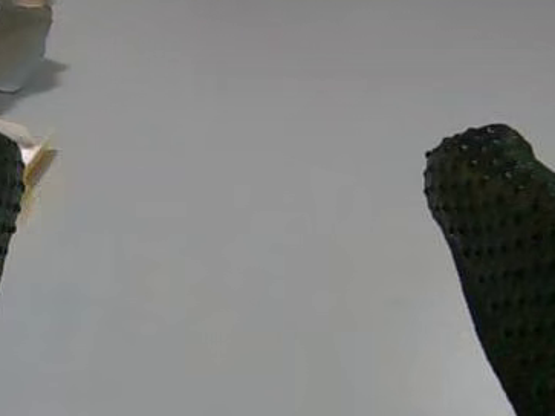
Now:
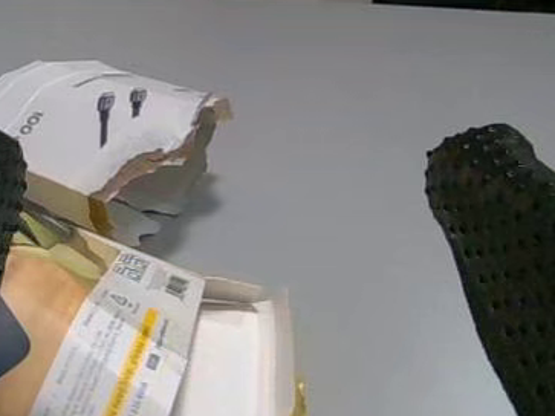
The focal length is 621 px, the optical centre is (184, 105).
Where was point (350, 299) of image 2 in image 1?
[115, 142]
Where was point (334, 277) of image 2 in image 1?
[112, 128]
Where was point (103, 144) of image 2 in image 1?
out of view
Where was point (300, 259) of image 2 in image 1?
[93, 117]
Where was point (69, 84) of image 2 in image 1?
out of view
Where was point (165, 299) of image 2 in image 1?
out of view
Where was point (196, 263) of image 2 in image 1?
[7, 121]
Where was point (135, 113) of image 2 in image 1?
out of view
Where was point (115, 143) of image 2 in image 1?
out of view
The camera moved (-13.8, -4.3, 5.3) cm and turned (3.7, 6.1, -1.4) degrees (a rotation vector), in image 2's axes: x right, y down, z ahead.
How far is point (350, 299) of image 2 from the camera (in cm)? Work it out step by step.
In image 1: (115, 142)
Lens distortion: small
Corrected for the turn = (115, 142) rotated by (-3.7, -6.1, 1.4) degrees = (45, 181)
Parallax in x = 45 - 350 = -305 px
Pixels from centre = 45 - 184 = -139 px
Depth = (focal length * move right - pixels from centre * move ahead) / parallax = (621 * (-13.8) - (-139) * 5.3) / (-305) = (-8569.8 - (-736.7)) / (-305) = -7833.1 / (-305) = 25.7 cm
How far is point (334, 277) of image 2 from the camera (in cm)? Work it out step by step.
In image 1: (112, 128)
Lens distortion: small
Corrected for the turn = (112, 128) rotated by (-3.7, -6.1, 1.4) degrees = (42, 167)
Parallax in x = 42 - 334 = -292 px
Pixels from centre = 42 - 184 = -142 px
Depth = (focal length * move right - pixels from centre * move ahead) / parallax = (621 * (-13.8) - (-142) * 5.3) / (-292) = (-8569.8 - (-752.6)) / (-292) = -7817.2 / (-292) = 26.8 cm
